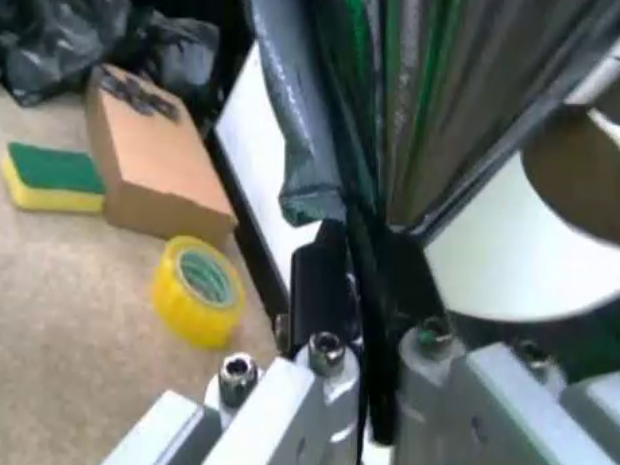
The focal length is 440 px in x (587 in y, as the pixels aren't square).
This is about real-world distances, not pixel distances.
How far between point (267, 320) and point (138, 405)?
26.0 centimetres

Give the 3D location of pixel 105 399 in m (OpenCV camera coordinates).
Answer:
(-0.196, 0.120, 0.415)

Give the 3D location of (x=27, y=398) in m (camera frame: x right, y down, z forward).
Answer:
(-0.243, 0.107, 0.369)

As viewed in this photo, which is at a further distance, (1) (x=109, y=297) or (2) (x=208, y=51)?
(2) (x=208, y=51)

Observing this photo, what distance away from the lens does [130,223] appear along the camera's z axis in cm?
59.7

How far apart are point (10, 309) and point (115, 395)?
0.384 ft

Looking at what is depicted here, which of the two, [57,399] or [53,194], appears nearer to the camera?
[57,399]

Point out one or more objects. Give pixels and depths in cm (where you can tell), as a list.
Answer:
- cardboard box (155, 169)
- tape roll (197, 290)
- sponge (51, 178): 52.2 cm
- trash bin (506, 252)

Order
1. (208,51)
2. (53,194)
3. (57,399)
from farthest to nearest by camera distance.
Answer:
(208,51) → (53,194) → (57,399)

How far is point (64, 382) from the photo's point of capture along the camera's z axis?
1.311ft

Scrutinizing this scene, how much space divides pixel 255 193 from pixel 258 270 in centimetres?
10.8

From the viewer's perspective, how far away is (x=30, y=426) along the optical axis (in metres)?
0.356

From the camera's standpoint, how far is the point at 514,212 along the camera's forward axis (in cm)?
44.9

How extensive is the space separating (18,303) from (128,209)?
0.187 meters

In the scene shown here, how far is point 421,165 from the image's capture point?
0.105 meters

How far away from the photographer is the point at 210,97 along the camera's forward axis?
918mm

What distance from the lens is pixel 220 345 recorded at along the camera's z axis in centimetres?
56.3

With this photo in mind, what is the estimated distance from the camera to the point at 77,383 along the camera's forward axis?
0.407m
